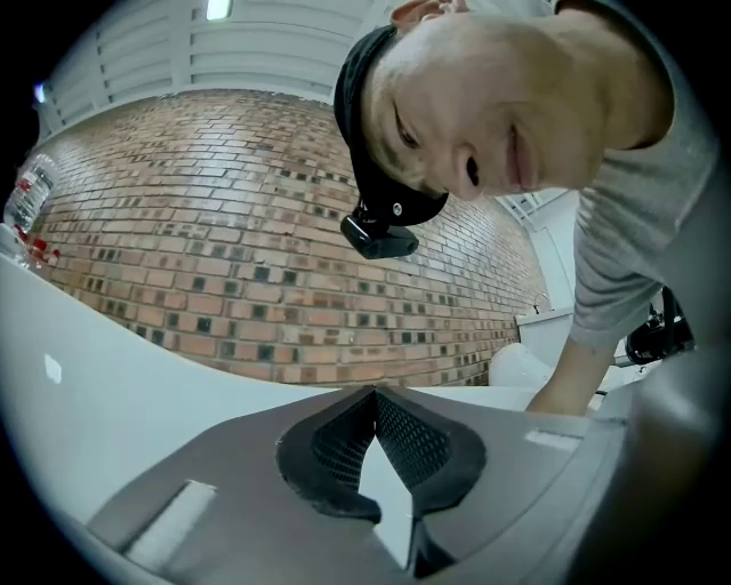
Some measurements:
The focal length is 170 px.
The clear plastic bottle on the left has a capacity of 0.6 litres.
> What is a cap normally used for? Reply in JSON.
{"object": "cap", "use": "covering the head and shading the eyes"}
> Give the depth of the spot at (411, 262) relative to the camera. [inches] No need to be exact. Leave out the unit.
30
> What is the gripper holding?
The gripper isn't holding anything.
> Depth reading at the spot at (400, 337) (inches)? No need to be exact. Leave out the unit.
25
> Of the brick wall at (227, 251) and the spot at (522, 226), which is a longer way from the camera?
spot at (522, 226)
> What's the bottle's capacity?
The bottle's capacity is 0.6 litres.
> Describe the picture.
A fisheye view past black gripper fingers shows a person in a dark cap and grey T-shirt leaning over a white surface, with a brick wall behind.
